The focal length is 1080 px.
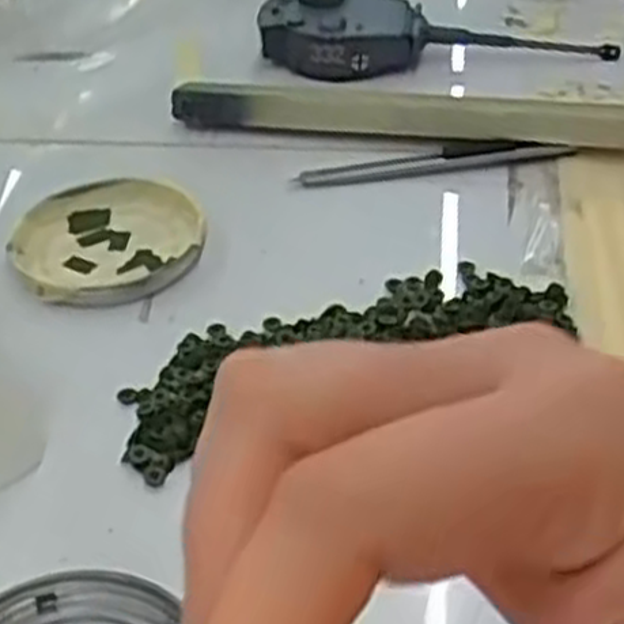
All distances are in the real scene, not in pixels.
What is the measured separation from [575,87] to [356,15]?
4.75 inches

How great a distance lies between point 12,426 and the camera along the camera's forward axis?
0.345m

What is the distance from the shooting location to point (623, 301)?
16.08 inches

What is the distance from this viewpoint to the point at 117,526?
1.123 ft

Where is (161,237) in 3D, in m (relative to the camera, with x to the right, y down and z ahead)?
(-0.065, -0.032, 0.464)

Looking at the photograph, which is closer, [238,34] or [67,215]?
[67,215]

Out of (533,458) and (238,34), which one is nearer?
(533,458)

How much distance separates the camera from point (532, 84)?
585mm

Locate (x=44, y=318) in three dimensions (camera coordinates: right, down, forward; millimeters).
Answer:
(-104, 3, 420)

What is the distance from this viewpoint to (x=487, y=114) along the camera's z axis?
1.637ft

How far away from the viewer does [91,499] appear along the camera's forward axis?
35.5 centimetres

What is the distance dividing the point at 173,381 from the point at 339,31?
0.822ft

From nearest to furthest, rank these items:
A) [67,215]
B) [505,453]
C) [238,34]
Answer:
[505,453] → [67,215] → [238,34]

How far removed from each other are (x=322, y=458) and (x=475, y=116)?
0.383 m

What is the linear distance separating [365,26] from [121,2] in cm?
16.1

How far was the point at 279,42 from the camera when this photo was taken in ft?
1.889

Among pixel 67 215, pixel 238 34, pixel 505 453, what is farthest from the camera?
pixel 238 34

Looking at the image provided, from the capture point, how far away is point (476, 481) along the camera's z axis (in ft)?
0.448

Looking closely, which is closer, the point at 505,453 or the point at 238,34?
the point at 505,453

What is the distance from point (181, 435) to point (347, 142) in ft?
0.667

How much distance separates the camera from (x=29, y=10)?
61.3cm

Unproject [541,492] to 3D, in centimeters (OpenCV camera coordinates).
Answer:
(2.9, 2.3, 13.7)
